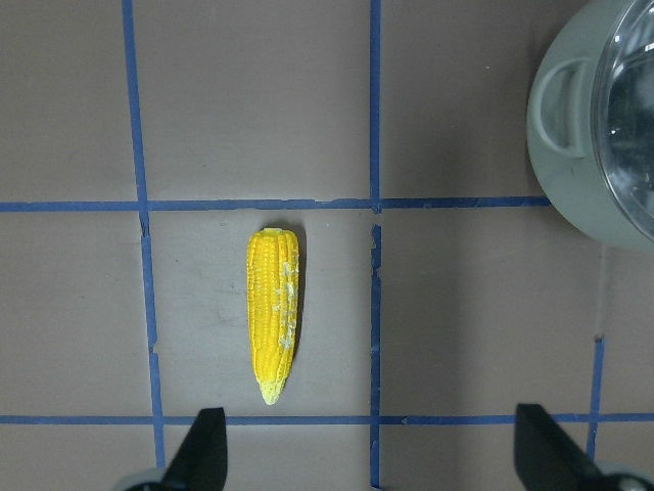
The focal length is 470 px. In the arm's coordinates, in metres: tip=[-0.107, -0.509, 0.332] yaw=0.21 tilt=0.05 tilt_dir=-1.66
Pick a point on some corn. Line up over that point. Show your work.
Corn: at (273, 251)
Spot straight below the gripper: (346, 252)
Offset right in the picture ≈ -0.070 m
Offset up in the picture ≈ 0.009 m
Picture right, in the arm's axes = (cos(yaw), sin(yaw)) = (cos(0.21), sin(0.21)) = (0.978, 0.208)
Picture up, in the arm's axes = (-sin(yaw), cos(yaw)) = (-0.208, 0.978)
Move = offset right × picture right + offset up × picture up = -0.070 × (0.978, 0.208) + 0.009 × (-0.208, 0.978) = (-0.070, -0.006) m
Goal = tip + move = (-0.107, -0.509) + (-0.070, -0.006) = (-0.177, -0.515) m
Length of the move = √((-0.070)² + (-0.006)²) = 0.070 m
Lined up to begin with (within 0.02 m)? 0.070 ≥ 0.02, so no
